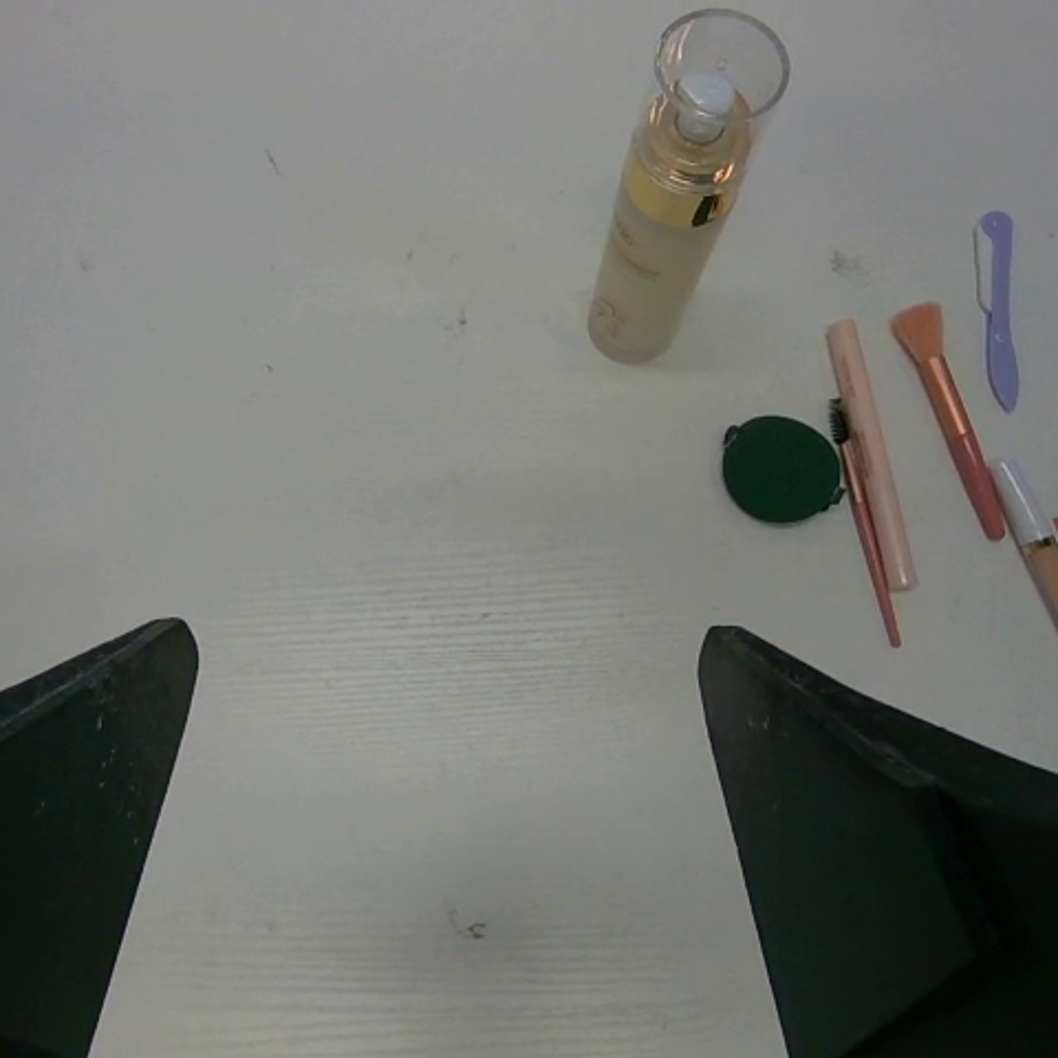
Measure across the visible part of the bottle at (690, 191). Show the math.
Physical span ≈ 4.0 cm
Endpoints: (626, 163), (731, 209)
Span in the image = √((731 - 626)² + (209 - 163)²) = 115 px
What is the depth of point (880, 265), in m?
0.423
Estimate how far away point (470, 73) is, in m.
0.454
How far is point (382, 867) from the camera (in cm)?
35.5
